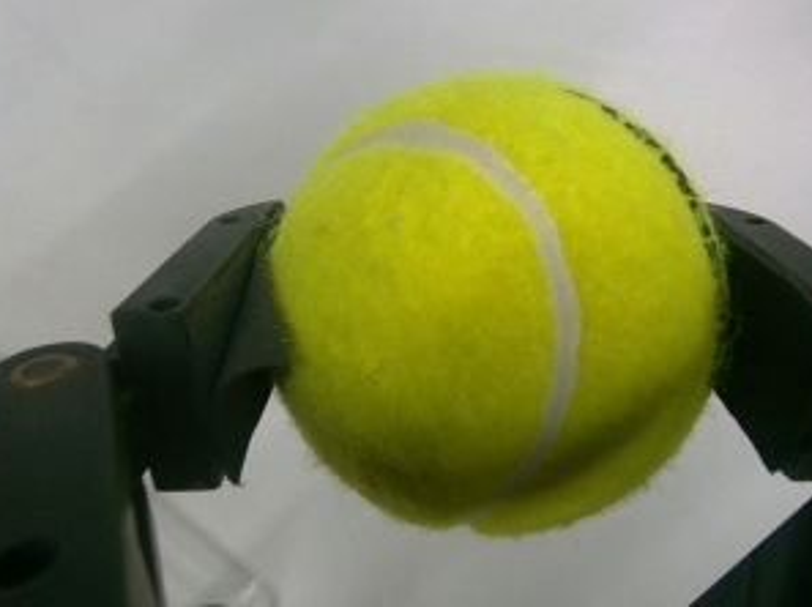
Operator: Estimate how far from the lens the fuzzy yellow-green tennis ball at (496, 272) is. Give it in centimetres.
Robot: 7.0 cm
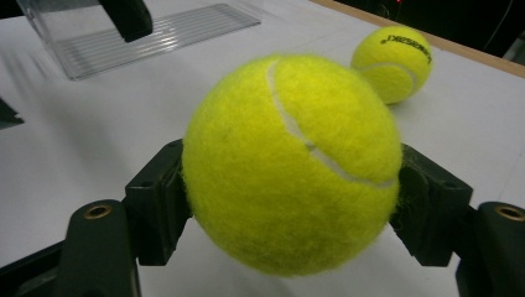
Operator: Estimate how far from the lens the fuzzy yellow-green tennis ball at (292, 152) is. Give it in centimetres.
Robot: 4.7 cm
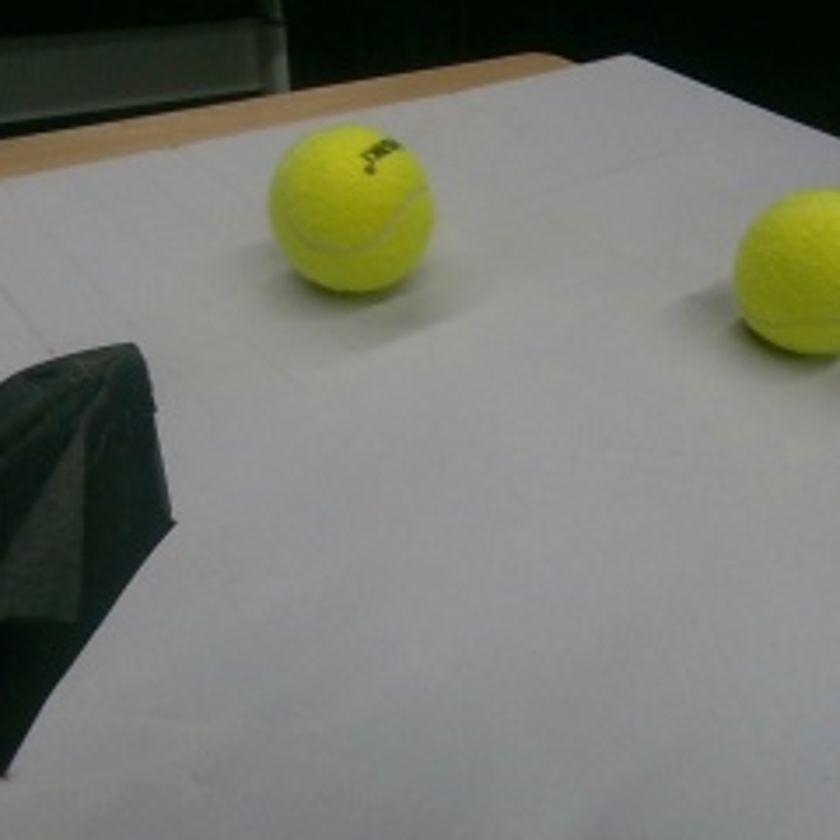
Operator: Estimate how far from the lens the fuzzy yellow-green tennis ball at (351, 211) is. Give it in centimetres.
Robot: 28.9 cm
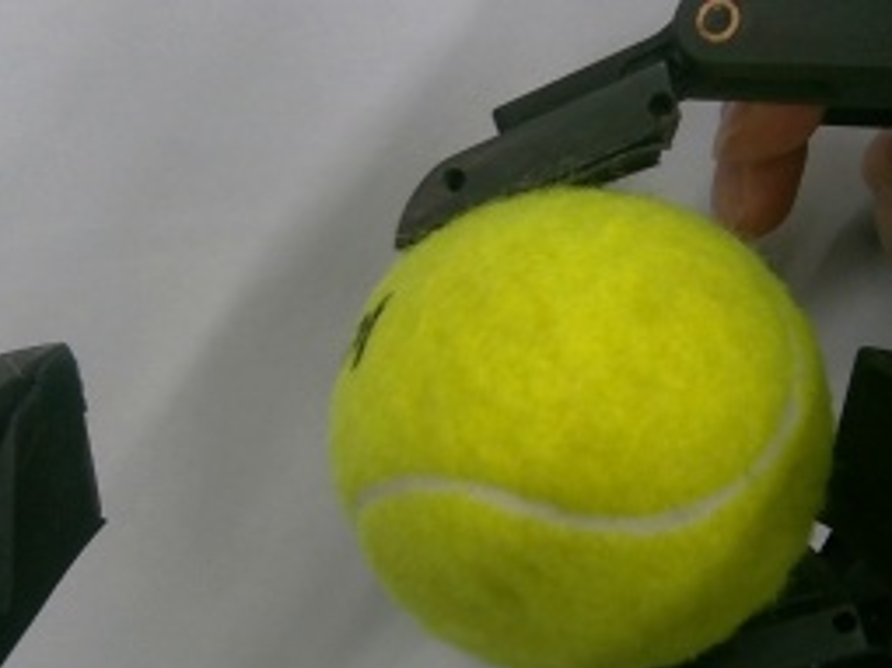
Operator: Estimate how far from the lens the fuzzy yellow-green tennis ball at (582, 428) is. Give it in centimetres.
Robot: 7.8 cm
